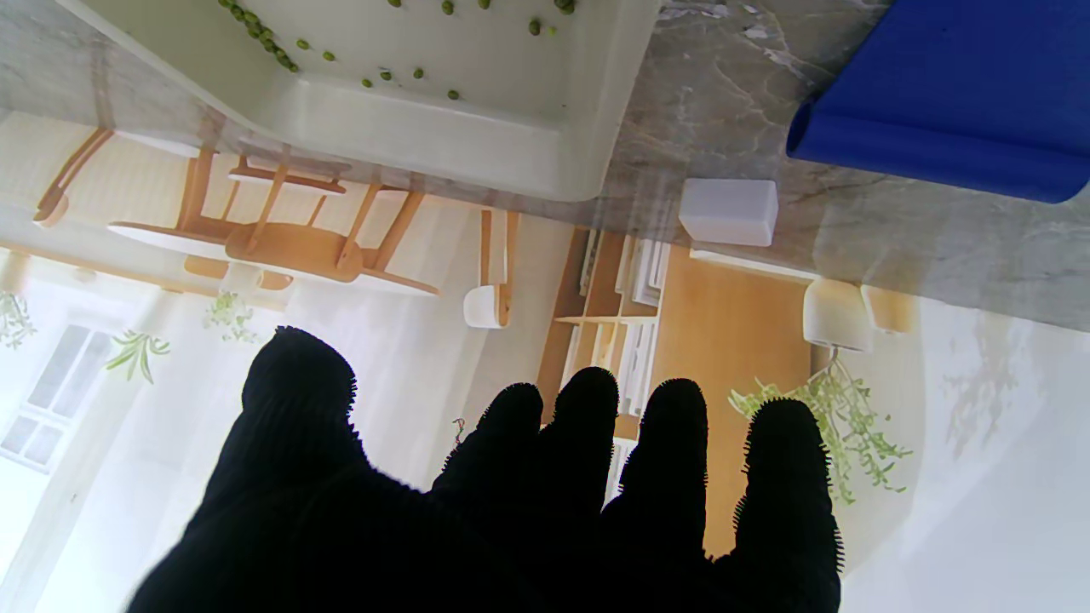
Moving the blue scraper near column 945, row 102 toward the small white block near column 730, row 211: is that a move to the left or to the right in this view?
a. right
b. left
b
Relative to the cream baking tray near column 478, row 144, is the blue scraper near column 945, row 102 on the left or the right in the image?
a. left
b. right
b
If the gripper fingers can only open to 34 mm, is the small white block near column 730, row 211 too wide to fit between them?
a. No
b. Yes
b
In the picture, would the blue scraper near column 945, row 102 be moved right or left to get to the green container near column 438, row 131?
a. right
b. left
b
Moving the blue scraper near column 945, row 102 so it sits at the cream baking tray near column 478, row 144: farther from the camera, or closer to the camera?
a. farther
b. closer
a
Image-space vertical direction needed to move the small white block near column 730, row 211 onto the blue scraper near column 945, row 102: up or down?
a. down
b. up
b
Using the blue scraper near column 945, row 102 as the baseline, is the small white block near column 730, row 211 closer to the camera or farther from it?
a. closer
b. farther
b
